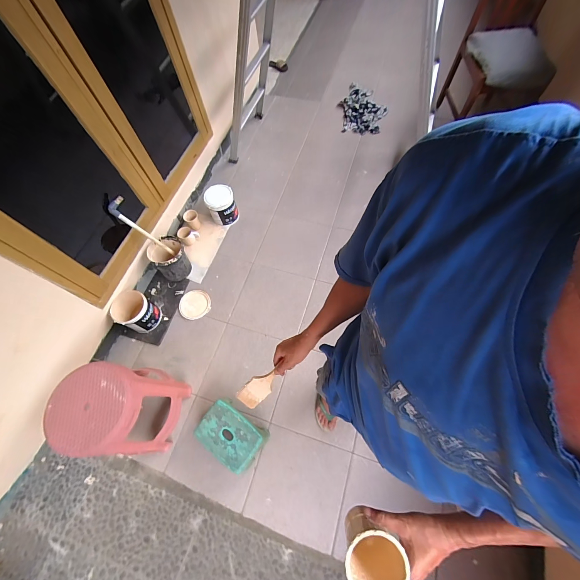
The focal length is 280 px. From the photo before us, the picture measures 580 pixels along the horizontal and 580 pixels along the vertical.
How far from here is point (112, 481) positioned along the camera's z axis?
48.01 inches

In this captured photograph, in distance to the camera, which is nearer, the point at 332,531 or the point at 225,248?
the point at 332,531

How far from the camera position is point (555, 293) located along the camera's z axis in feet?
0.51

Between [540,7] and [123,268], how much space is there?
2.76 metres

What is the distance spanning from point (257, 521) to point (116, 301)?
1219 millimetres

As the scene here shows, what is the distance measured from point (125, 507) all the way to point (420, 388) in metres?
1.48

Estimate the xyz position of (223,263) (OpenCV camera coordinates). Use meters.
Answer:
(-0.405, -0.161, 1.696)

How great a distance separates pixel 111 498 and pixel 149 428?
303mm

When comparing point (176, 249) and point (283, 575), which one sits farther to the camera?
point (176, 249)

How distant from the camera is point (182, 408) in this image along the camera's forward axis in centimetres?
136.5

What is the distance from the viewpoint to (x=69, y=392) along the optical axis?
98.2 centimetres

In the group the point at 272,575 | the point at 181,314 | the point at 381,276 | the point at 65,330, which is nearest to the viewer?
the point at 381,276

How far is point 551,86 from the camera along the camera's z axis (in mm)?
1638

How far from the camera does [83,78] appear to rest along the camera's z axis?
3.390ft

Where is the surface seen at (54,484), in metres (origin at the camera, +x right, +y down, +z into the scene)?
(-1.005, 0.830, 1.190)

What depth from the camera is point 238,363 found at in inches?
54.87

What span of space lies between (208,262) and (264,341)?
62.0cm

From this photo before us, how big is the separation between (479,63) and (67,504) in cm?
311.4

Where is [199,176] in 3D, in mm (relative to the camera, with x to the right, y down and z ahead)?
(-624, -780, 1912)

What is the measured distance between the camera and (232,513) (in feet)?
3.89

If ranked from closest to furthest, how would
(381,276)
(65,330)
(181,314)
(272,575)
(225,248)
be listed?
(381,276) < (272,575) < (65,330) < (181,314) < (225,248)

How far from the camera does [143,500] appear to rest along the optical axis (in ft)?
3.91
